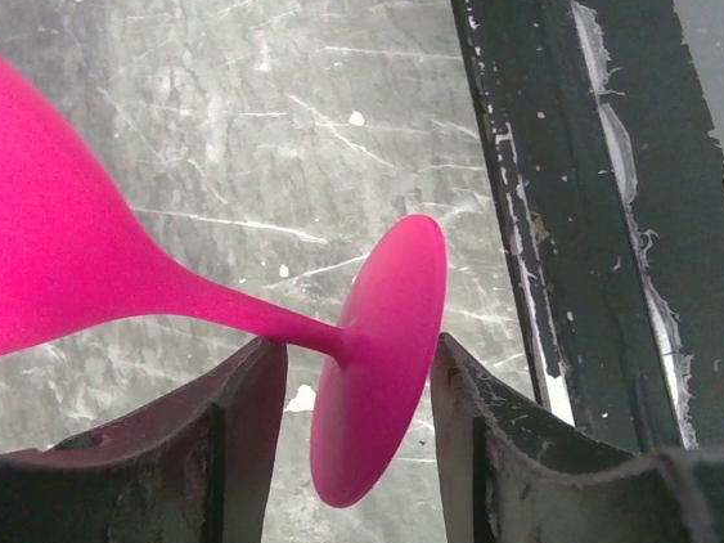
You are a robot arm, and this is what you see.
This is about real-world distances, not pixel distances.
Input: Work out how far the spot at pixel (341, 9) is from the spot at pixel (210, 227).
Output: Approximately 0.169 meters
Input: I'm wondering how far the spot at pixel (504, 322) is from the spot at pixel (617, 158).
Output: Approximately 0.109 meters
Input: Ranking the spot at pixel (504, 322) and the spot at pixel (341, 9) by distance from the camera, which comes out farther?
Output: The spot at pixel (341, 9)
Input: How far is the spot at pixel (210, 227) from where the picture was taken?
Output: Approximately 0.368 meters
